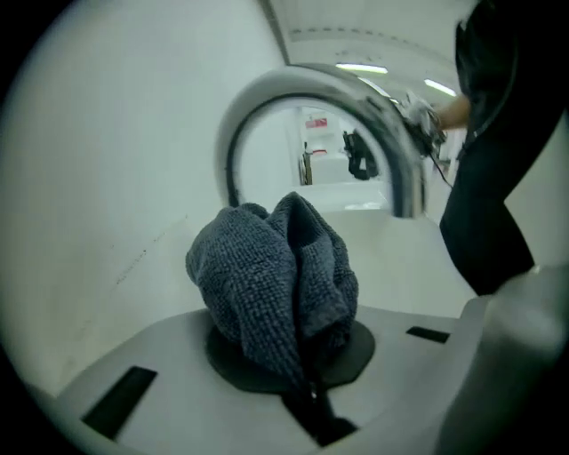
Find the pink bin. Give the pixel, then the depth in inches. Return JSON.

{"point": null, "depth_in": null}

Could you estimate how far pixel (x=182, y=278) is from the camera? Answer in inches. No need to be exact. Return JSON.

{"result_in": 5}

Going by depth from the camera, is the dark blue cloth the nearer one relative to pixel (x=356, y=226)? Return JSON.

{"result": true}

